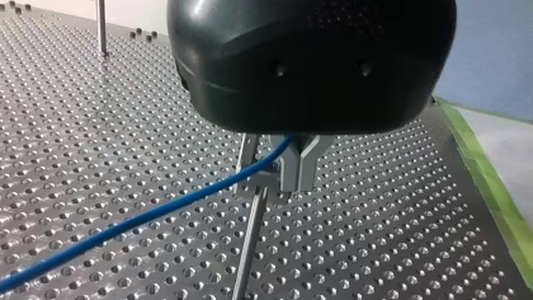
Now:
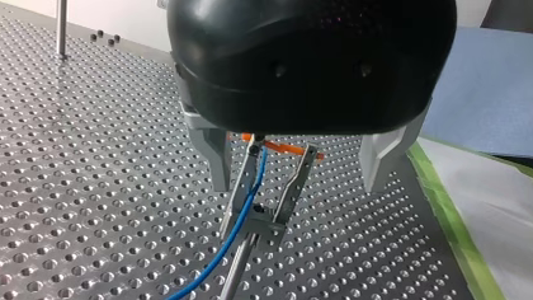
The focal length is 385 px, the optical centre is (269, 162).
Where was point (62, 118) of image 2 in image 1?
[105, 108]
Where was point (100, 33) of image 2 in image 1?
[139, 31]
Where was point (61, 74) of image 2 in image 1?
[103, 69]
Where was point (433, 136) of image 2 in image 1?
[477, 107]
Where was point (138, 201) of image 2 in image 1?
[174, 177]
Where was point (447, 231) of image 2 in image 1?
[488, 200]
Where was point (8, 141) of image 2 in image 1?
[57, 130]
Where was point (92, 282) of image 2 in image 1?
[132, 247]
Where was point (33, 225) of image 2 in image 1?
[81, 200]
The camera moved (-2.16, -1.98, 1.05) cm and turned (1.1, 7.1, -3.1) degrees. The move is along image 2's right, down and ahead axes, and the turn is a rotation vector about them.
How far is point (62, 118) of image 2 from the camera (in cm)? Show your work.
Match in image 1: (105, 108)
Lens distortion: small
Without the rotation = (105, 108) rotated by (-1.1, -7.1, 3.1) degrees = (49, 102)
Shift in y = 102 − 118 = -16 px
Pixels from centre = 102 − 162 = -60 px
Depth = (focal length × move down − pixels from centre × move ahead) ÷ shift = (385 × (-1.98) − (-60) × 1.05) ÷ (-16) = (-762.3 − (-63)) ÷ (-16) = -699.3 ÷ (-16) = 43.7 cm
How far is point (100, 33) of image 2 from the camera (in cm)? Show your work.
Match in image 1: (139, 31)
Lens distortion: small
Without the rotation = (139, 31) rotated by (-1.1, -7.1, 3.1) degrees = (92, 24)
Shift in y = 24 − 33 = -9 px, too small to triangulate
Estimated depth ≈ 68.4 cm
